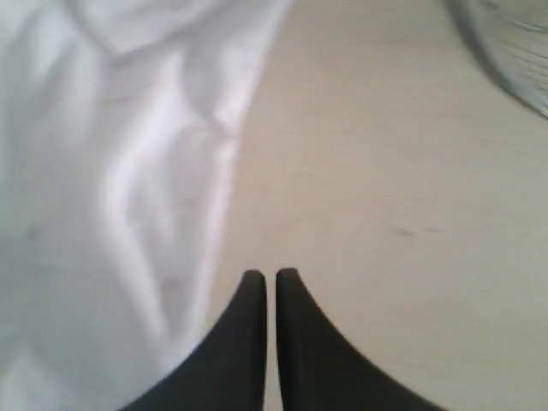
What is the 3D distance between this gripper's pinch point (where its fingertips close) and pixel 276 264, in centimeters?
8.5

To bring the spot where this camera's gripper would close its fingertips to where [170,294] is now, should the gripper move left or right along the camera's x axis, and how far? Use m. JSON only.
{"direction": "left", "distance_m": 0.048}

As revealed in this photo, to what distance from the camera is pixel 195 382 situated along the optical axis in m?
0.066

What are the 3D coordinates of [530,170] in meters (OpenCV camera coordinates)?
(0.127, -0.009, 0.210)

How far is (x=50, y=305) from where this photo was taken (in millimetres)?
198

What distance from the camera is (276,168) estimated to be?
0.197m

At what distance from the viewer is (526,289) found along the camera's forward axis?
0.222 meters

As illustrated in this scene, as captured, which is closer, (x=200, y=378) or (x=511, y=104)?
(x=200, y=378)

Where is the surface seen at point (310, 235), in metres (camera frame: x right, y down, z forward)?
(0.018, 0.023, 0.204)

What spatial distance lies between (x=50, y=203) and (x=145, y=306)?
0.064 m

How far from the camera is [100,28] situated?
0.179 m

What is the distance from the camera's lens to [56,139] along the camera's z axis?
0.608 ft

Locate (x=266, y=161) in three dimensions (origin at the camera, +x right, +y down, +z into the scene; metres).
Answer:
(-0.003, -0.013, 0.196)

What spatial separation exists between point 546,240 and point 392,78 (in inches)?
4.60

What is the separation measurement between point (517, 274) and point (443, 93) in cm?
10.2

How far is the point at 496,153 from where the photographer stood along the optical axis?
0.207 meters

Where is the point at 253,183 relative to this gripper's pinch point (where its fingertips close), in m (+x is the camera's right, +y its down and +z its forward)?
(-0.009, -0.034, 0.077)

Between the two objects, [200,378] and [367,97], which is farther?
[367,97]

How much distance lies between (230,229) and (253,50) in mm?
82

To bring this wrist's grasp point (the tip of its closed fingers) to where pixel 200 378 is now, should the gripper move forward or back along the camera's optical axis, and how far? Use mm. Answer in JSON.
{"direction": "back", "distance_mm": 53}

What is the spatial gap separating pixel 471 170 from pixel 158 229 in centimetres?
15.2

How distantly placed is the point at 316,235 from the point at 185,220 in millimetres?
63

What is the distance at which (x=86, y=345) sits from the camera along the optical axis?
202 mm

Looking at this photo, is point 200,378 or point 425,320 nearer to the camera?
point 200,378

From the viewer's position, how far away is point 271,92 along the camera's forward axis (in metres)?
0.190
